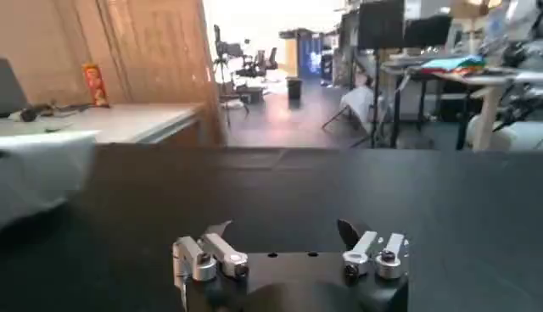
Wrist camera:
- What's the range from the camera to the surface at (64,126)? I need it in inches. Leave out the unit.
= 41.5
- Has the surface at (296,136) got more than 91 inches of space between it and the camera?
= Yes.
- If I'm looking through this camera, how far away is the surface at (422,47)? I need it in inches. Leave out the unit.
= 140.3
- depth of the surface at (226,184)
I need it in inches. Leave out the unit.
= 20.2
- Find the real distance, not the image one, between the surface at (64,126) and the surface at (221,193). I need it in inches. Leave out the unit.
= 37.0
